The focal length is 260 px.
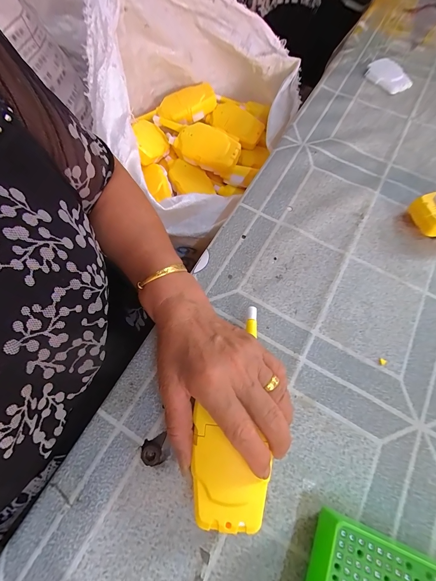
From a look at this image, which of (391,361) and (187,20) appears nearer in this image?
(391,361)

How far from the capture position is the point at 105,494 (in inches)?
8.27

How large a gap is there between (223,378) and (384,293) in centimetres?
20.6

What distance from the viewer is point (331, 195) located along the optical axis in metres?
0.32

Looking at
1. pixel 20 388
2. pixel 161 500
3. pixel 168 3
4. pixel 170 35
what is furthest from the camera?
pixel 170 35

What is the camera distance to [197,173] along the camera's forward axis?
0.45 m

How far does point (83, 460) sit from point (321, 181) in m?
0.39

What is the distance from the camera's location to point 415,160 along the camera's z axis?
1.071ft

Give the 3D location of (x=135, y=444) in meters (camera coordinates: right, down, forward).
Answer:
(-0.071, 0.132, 0.222)

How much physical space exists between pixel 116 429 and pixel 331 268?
0.27 metres

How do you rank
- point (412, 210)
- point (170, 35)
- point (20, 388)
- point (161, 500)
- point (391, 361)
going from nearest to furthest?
1. point (20, 388)
2. point (161, 500)
3. point (391, 361)
4. point (412, 210)
5. point (170, 35)

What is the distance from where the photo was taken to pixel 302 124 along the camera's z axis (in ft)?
1.16

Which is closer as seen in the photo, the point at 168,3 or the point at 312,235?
the point at 312,235

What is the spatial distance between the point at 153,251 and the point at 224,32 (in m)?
0.39

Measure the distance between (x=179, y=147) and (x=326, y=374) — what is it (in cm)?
40.6

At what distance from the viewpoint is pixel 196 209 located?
0.39m

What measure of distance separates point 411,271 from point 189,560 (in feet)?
1.10

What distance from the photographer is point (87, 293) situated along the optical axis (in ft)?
0.65

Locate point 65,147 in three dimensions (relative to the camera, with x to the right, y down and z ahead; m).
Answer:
(-0.126, -0.119, 0.214)

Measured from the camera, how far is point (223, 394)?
0.18 metres

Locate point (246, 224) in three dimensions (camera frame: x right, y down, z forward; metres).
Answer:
(0.035, -0.079, 0.310)

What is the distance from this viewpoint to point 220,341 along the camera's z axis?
0.661 ft

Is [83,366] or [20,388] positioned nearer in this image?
[20,388]
